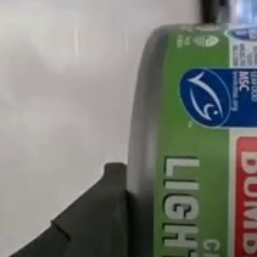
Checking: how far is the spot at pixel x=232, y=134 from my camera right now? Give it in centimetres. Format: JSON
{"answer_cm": 8.3}
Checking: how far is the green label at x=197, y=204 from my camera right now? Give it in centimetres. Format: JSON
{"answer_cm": 8.2}
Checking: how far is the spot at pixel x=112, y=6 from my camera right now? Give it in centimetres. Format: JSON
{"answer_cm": 33.6}
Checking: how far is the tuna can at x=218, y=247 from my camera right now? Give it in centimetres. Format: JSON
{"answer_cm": 8.2}
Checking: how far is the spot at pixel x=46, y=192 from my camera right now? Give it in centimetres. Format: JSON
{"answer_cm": 26.5}
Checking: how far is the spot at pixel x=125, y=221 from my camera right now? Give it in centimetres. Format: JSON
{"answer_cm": 8.4}
